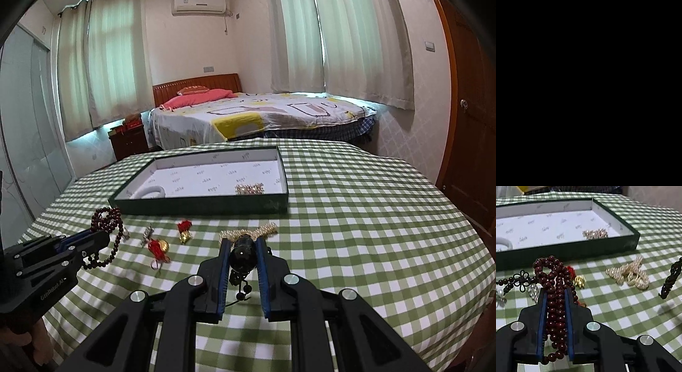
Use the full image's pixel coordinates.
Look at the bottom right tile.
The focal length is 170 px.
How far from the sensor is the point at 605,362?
0.061 metres

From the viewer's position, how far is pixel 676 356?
0.560 ft

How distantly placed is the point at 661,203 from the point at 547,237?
1.696 meters

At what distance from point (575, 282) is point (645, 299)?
0.338 feet

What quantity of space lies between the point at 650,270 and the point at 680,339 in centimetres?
13.8

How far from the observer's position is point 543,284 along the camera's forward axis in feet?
0.376

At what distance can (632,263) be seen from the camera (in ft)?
0.930

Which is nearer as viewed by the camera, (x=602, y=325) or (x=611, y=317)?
(x=602, y=325)

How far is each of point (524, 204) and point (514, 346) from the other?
38.8 cm

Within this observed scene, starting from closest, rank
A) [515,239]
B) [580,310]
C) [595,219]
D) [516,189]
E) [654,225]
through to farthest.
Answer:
[580,310] < [515,239] < [595,219] < [654,225] < [516,189]

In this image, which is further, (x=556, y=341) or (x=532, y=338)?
(x=556, y=341)

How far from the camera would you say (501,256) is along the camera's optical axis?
217 millimetres

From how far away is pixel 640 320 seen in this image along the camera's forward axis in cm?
20.9

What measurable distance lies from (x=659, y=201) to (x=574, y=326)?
1883mm

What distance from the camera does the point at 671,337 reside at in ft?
0.627

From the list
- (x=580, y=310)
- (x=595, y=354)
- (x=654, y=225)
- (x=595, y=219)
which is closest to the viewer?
(x=595, y=354)

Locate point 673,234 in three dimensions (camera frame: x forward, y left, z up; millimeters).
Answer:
(419, -236, 109)

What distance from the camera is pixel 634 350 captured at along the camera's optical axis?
75mm

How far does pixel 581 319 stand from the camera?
0.293 feet

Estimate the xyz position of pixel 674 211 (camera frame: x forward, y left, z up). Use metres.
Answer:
(0.600, -0.362, 0.252)

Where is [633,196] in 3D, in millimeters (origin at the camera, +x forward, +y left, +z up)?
(1685, -517, 870)

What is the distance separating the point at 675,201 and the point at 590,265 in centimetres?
172.1
